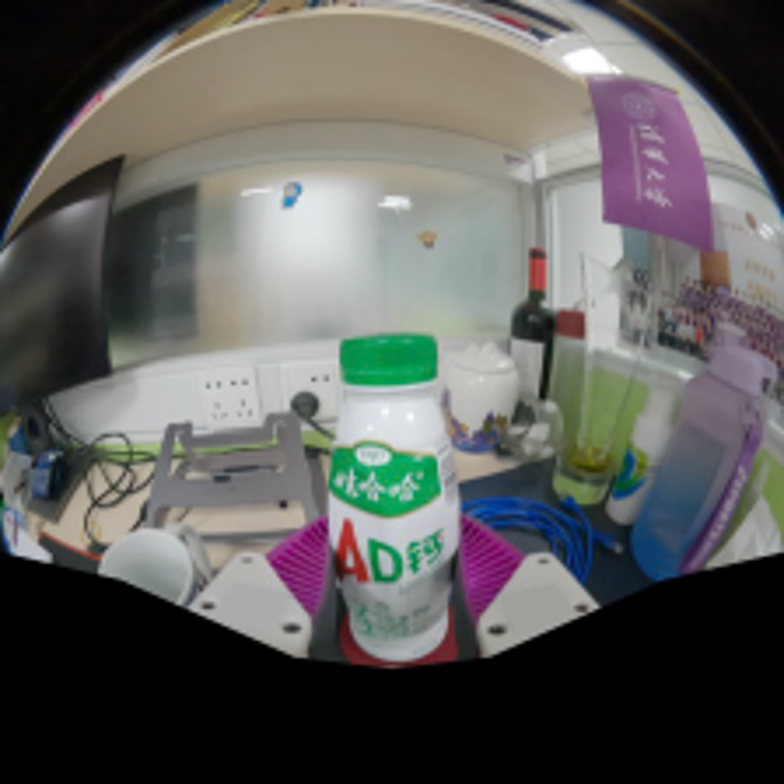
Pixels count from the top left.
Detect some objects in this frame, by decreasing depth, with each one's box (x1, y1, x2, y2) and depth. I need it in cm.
- wine bottle: [511, 248, 556, 399]; 38.0 cm
- white mug: [441, 343, 522, 452]; 33.7 cm
- gray laptop stand: [144, 413, 326, 528]; 32.3 cm
- blue cable: [462, 497, 623, 584]; 23.8 cm

